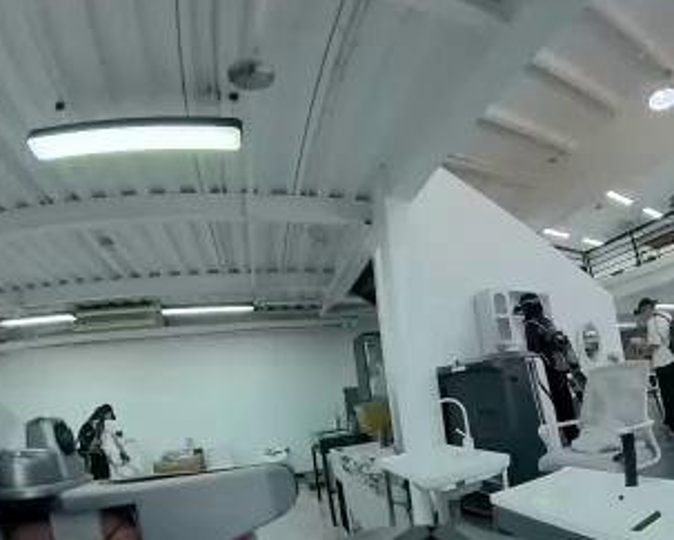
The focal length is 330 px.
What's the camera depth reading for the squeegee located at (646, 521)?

around 1.4 feet

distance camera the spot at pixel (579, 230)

around 24.5 feet

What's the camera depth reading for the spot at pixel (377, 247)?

around 10.9 feet

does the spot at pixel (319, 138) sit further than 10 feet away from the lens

no

